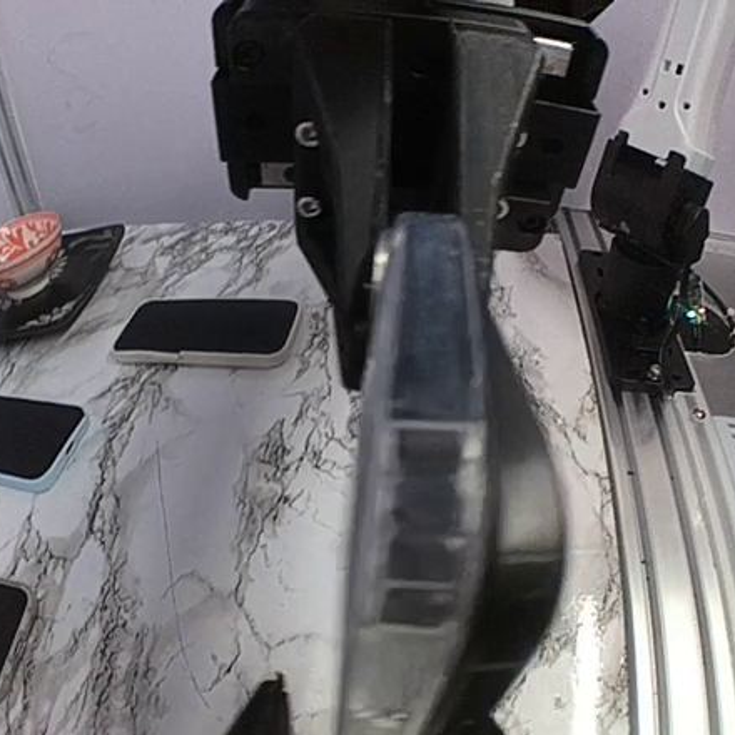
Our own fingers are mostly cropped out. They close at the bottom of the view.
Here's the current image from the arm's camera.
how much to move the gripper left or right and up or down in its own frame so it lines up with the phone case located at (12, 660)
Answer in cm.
19.0 cm to the left, then 13.8 cm down

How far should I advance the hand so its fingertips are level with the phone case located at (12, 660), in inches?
4.1 in

